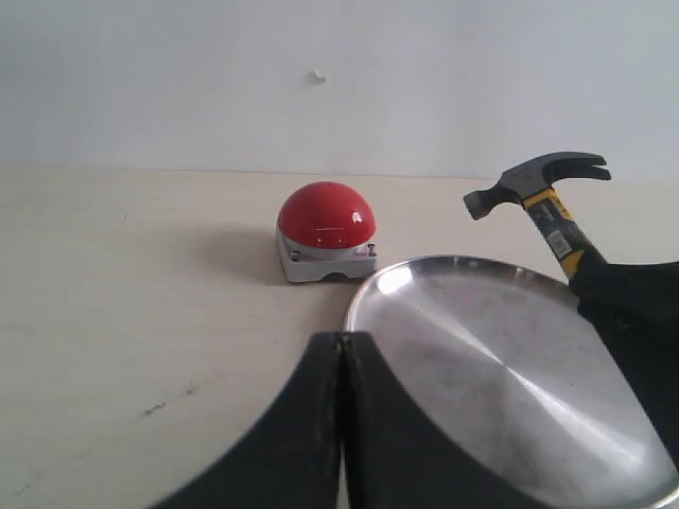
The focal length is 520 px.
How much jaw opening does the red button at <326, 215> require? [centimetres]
9.4 centimetres.
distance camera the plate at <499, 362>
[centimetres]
41.2 centimetres.
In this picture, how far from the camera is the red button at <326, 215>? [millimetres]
461 millimetres.
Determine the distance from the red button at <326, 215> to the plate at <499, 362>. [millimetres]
186 millimetres.
